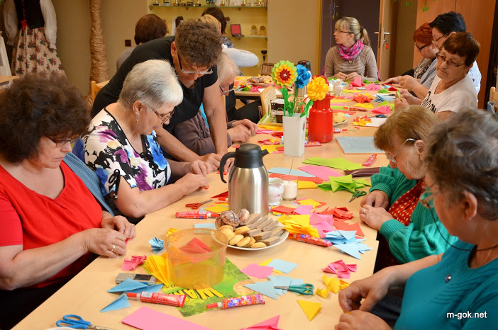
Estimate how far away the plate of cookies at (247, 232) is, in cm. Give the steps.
Edge pixels: (218, 230), (286, 230)
Physical span across the line of sight ≈ 23.9 cm
Span in the image = 286 - 218 = 68 px
Focal length ≈ 470 px
Distance = focal length × physical span / span in the image = 470 × 23.9 / 68 = 165.2 cm
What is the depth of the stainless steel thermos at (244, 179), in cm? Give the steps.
Edge pixels: (249, 143), (249, 214)
Physical span across the line of sight ≈ 26.8 cm
Span in the image = 214 - 143 = 71 px
Distance = focal length × physical span / span in the image = 470 × 26.8 / 71 = 177.4 cm
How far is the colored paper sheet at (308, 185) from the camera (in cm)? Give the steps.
Edge pixels: (297, 184), (317, 184)
Physical span across the line of sight ≈ 9.3 cm
Span in the image = 317 - 297 = 20 px
Distance = focal length × physical span / span in the image = 470 × 9.3 / 20 = 218.6 cm
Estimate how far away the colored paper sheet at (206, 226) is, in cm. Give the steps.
Edge pixels: (193, 225), (216, 227)
Physical span across the line of sight ≈ 8.6 cm
Span in the image = √((216 - 193)² + (227 - 225)²) = 23 px
Distance = focal length × physical span / span in the image = 470 × 8.6 / 23 = 175.7 cm
